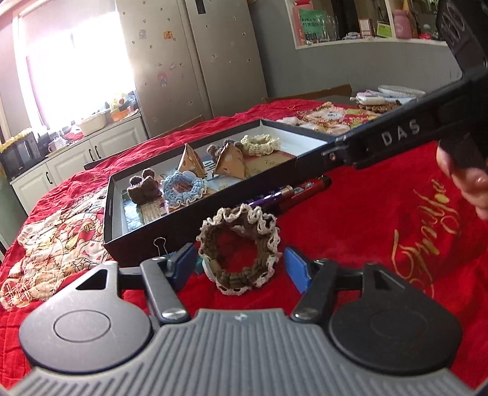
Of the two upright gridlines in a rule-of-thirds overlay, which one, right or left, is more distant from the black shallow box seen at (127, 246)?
right
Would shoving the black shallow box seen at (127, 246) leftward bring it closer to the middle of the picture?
no
